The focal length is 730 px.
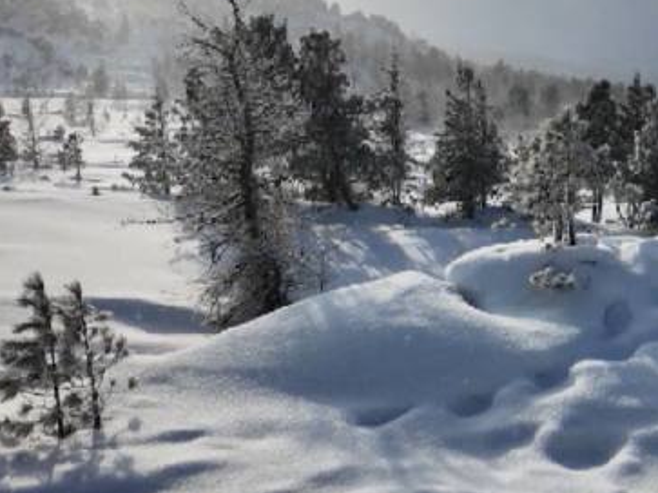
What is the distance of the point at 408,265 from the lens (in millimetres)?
28522

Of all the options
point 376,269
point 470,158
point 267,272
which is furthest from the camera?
point 470,158

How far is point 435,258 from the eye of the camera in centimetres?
2974

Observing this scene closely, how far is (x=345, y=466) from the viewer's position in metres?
6.12

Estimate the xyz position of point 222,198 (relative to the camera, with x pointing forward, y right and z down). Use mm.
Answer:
(17729, -2412, -1126)

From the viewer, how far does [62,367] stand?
7.93m

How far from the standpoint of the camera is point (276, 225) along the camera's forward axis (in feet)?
57.5

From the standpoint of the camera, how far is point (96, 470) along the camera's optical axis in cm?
641

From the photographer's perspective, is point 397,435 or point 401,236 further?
point 401,236

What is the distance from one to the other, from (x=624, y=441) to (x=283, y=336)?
12.7 feet

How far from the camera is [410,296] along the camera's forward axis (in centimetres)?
931

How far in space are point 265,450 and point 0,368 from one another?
23.8ft

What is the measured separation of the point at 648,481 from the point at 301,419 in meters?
3.14

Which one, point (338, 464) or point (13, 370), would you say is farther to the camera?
point (13, 370)

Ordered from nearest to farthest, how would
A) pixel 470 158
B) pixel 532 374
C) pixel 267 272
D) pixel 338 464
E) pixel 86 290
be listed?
pixel 338 464
pixel 532 374
pixel 267 272
pixel 86 290
pixel 470 158

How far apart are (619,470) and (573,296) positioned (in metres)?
4.66

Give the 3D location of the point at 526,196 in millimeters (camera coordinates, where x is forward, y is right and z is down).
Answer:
(28460, 7883, -1993)

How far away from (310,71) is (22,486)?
36.1 meters

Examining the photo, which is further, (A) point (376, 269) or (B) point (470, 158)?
(B) point (470, 158)

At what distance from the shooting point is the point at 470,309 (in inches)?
359

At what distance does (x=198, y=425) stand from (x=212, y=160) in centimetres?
1101

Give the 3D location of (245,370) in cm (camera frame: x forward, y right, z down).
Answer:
(795, -84, 130)

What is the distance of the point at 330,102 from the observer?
40.5 m
